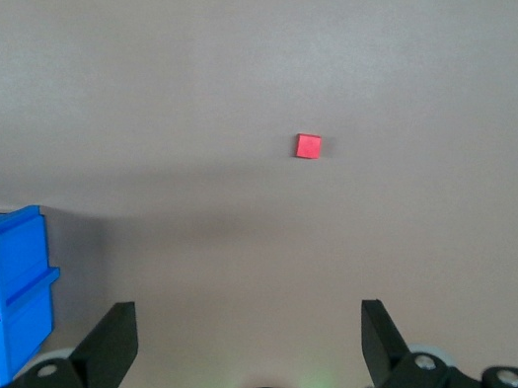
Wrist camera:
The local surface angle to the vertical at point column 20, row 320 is 7 deg.
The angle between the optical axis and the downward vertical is 14 deg.
